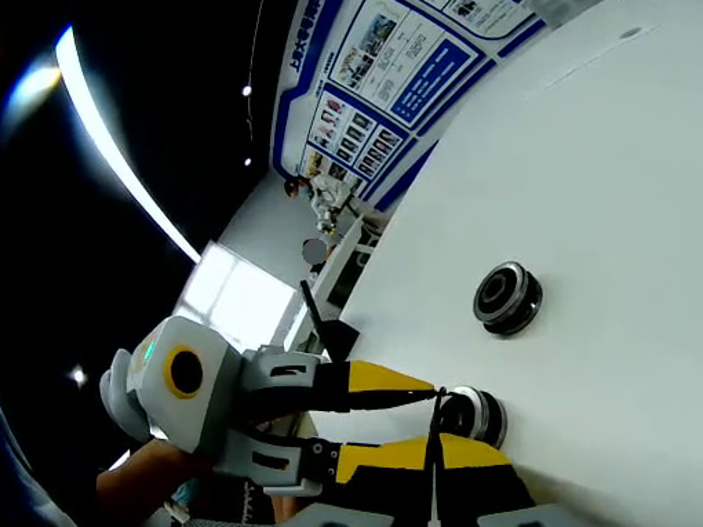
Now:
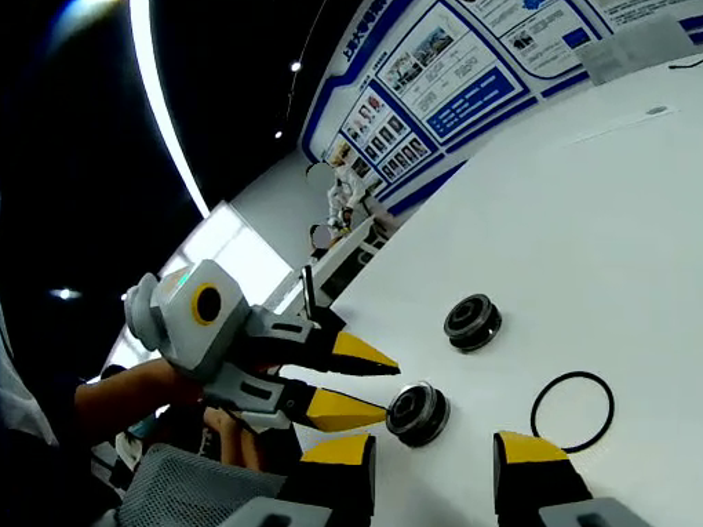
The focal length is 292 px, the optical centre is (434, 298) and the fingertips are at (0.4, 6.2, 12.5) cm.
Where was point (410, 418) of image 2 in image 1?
[464, 433]
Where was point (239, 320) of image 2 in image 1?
[230, 378]
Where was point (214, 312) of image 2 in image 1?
[196, 379]
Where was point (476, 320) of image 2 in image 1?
[513, 296]
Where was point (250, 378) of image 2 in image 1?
[261, 446]
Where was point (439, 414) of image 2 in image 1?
[495, 423]
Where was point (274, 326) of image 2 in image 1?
[274, 372]
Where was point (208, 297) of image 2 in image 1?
[183, 364]
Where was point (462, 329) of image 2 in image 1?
[498, 310]
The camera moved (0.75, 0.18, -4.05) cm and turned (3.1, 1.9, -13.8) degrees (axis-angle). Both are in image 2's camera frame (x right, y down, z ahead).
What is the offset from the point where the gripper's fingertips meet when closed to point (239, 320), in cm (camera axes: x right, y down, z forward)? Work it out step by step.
In image 1: (230, 378)
Lens distortion: too large to triangulate
Estimated depth: about 17.3 cm
Right of the camera: about -13.8 cm
Down from the camera: about 1.6 cm
Offset = (right, down, depth) - fingertips = (-13.8, 1.6, 17.3) - (0.4, 6.2, 12.5) = (-14.2, -4.6, 4.8) cm
Is that point where the fingertips would close? no
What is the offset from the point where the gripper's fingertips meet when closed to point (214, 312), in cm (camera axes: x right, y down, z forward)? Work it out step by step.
In image 1: (196, 379)
Lens distortion: too large to triangulate
Estimated depth: about 14.4 cm
Right of the camera: about -13.7 cm
Down from the camera: about 0.9 cm
Offset = (right, down, depth) - fingertips = (-13.7, 0.9, 14.4) - (0.4, 6.2, 12.5) = (-14.1, -5.3, 1.9) cm
Is that point where the fingertips would close? no
